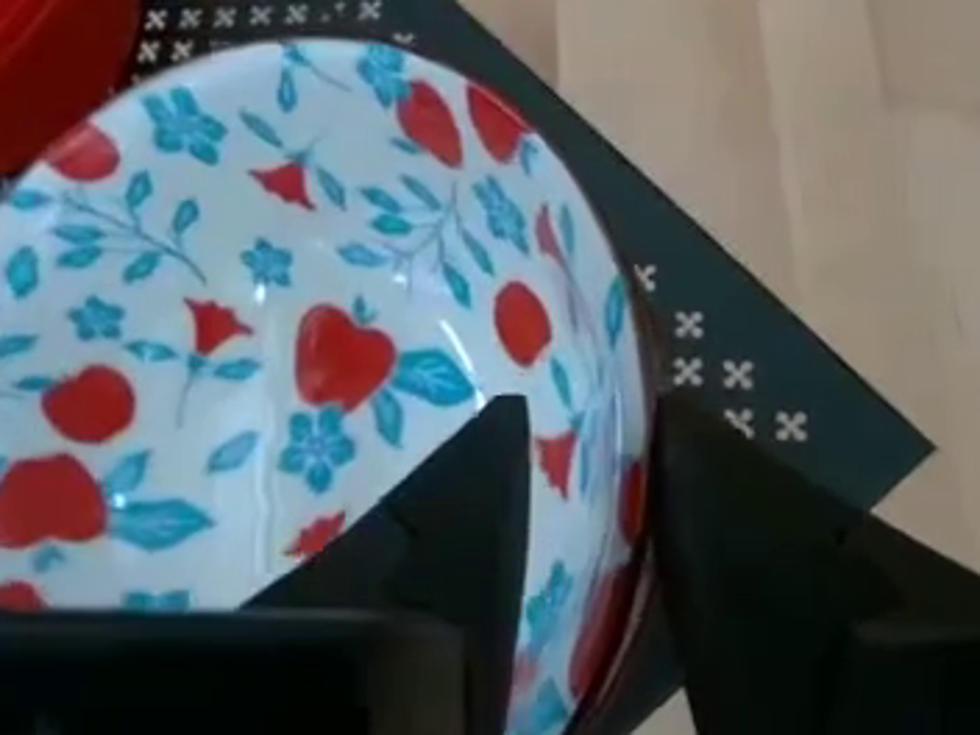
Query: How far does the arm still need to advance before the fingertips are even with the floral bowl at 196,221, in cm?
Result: about 4.9 cm
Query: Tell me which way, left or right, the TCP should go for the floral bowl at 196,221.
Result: left
